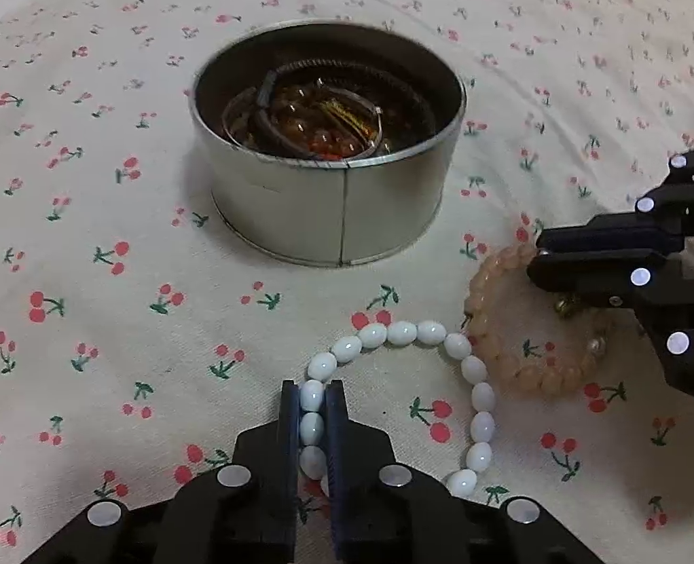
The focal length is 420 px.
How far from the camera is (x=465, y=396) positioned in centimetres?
13.0

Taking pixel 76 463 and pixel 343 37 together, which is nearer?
pixel 76 463

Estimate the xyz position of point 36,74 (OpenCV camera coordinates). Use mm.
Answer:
(-204, -143, 198)

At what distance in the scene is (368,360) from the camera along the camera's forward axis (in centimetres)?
13.3

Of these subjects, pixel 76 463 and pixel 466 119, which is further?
pixel 466 119

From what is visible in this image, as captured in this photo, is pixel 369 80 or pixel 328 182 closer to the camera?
pixel 328 182

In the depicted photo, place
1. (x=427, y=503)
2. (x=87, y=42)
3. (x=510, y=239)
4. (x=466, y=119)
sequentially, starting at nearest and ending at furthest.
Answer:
(x=427, y=503) < (x=510, y=239) < (x=466, y=119) < (x=87, y=42)

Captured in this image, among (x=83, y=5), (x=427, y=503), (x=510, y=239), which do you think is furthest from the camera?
(x=83, y=5)

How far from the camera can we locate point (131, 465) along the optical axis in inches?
4.43

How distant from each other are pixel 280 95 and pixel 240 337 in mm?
99

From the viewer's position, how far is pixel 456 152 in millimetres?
179

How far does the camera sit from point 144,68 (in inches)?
7.98

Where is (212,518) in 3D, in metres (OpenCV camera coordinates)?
(-0.023, 0.043, 0.064)

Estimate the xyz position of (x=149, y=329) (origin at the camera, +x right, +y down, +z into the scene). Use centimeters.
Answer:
(-6.7, 1.6, 13.1)

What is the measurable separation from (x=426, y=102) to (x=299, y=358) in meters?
0.112

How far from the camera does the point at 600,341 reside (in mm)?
138

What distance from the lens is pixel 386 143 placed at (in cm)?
16.3

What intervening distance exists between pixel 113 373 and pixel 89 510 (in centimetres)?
7.4

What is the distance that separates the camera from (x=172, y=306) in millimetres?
135

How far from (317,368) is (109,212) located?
105mm

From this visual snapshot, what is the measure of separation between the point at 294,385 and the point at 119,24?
0.290 metres

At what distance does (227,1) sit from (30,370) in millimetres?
275

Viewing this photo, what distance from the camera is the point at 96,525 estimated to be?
0.186 feet
